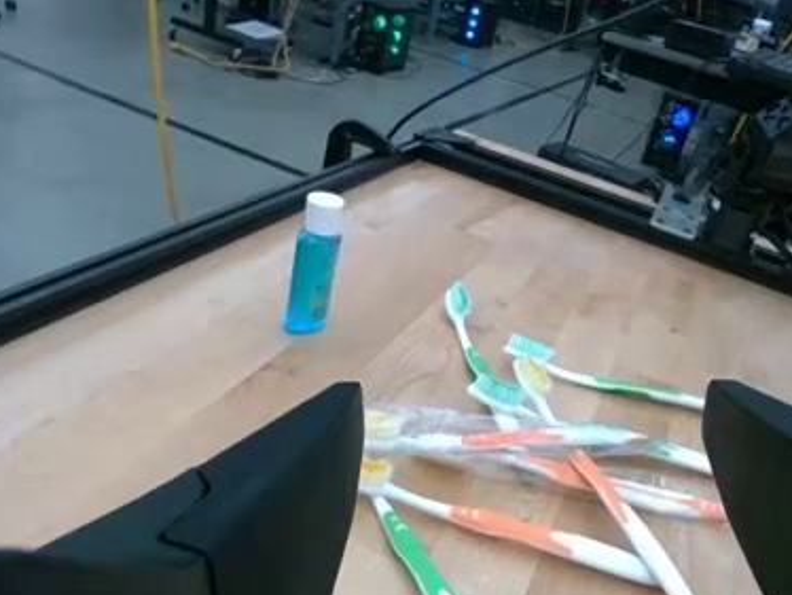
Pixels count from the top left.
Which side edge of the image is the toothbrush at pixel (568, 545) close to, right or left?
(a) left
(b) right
b

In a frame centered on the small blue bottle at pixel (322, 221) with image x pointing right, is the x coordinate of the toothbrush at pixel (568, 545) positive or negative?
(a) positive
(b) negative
a

